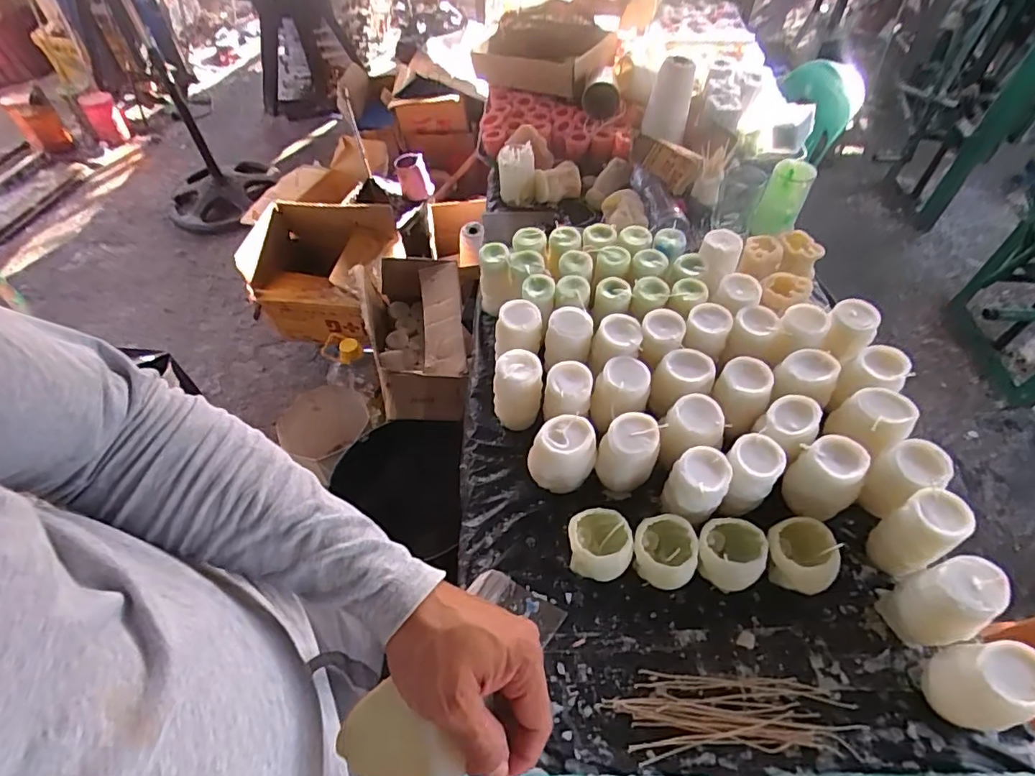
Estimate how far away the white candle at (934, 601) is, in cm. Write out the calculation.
Opposite edges: (890, 627), (1008, 577)
Real span ≈ 13.3 cm
Span in the image = √((1008 - 890)² + (627 - 577)²) = 128 px
Focal length ≈ 540 px
Depth = focal length × real span / span in the image = 540 × 13.3 / 128 = 56.1 cm
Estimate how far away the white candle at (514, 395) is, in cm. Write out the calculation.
Opposite edges: (518, 349), (518, 431)
Real span ≈ 11.2 cm
Span in the image = 431 - 349 = 82 px
Depth = focal length × real span / span in the image = 540 × 11.2 / 82 = 73.8 cm
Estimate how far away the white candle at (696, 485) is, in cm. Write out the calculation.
Opposite edges: (714, 448), (683, 517)
Real span ≈ 9.1 cm
Span in the image = √((714 - 683)² + (517 - 448)²) = 76 px
Depth = focal length × real span / span in the image = 540 × 9.1 / 76 = 64.7 cm
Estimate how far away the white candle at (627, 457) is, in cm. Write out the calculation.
Opposite edges: (628, 412), (628, 492)
Real span ≈ 10.0 cm
Span in the image = 492 - 412 = 80 px
Depth = focal length × real span / span in the image = 540 × 10.0 / 80 = 67.5 cm
